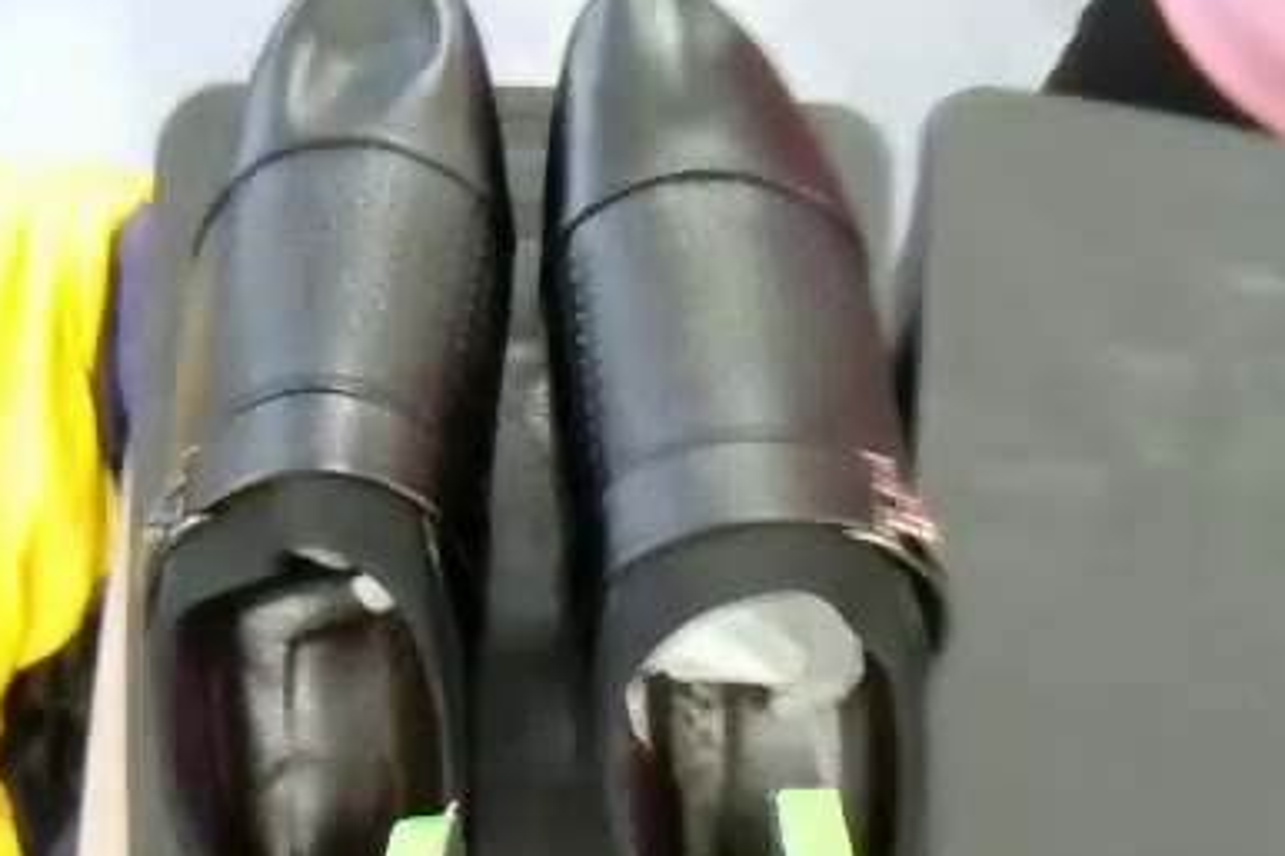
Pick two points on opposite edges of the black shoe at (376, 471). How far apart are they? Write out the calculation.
Actual span ≈ 7.2 cm
Opposite edges: (174, 453), (489, 482)
Span in pixels = √((489 - 174)² + (482 - 453)²) = 316 px
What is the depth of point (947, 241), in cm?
32.8
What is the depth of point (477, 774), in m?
0.331
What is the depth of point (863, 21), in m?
1.464
